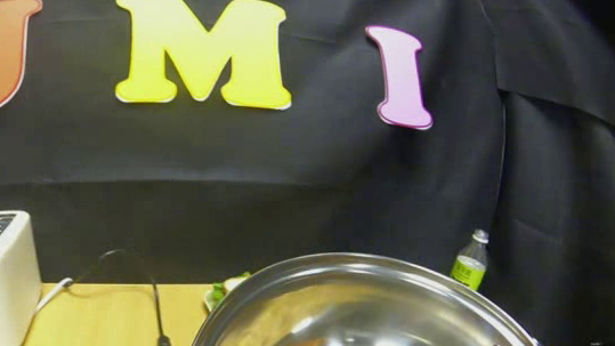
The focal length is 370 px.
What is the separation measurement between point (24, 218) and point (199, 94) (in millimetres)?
413

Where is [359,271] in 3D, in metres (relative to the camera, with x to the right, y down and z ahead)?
(0.040, 0.074, 0.252)

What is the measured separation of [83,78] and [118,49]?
90mm

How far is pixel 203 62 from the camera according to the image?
2.208 ft

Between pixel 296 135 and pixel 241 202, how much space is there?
0.639 ft

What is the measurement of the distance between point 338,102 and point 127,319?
0.635m

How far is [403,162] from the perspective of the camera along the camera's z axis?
0.869 meters

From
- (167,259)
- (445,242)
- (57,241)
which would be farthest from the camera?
(445,242)

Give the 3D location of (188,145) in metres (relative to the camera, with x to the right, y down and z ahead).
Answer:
(-0.219, -0.062, 0.669)

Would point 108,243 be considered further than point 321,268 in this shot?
Yes

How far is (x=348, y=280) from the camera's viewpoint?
0.810 feet

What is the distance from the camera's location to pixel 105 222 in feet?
1.968

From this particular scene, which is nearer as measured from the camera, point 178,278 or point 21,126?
point 21,126

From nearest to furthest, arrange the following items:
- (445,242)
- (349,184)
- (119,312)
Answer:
(119,312), (349,184), (445,242)

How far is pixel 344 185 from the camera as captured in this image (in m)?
0.805

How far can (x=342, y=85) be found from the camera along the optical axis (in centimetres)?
79.3

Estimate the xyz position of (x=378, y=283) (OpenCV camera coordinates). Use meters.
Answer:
(0.056, 0.086, 0.257)

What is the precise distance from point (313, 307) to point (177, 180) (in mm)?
507

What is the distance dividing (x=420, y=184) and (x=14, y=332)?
2.938ft

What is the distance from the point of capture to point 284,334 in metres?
0.211

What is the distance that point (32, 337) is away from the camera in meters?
0.331

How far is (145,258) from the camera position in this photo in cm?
64.5

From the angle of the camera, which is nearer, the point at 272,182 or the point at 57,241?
the point at 57,241
